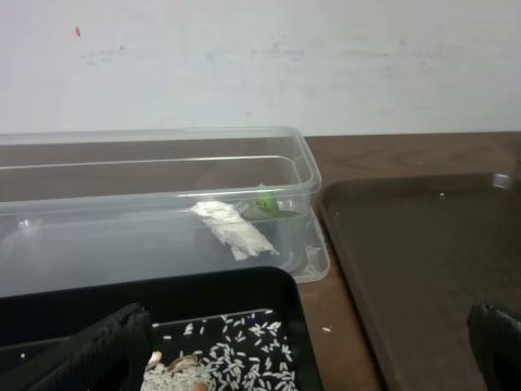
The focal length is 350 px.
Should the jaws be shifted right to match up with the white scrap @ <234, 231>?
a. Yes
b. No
b
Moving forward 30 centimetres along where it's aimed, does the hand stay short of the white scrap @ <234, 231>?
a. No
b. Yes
a
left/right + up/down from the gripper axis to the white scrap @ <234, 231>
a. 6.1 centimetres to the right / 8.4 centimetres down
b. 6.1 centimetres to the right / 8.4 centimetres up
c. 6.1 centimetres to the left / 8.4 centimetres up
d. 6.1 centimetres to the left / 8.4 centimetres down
d
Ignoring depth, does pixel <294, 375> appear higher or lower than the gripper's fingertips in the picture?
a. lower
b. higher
a
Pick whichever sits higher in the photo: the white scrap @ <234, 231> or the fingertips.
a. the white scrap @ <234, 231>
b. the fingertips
a
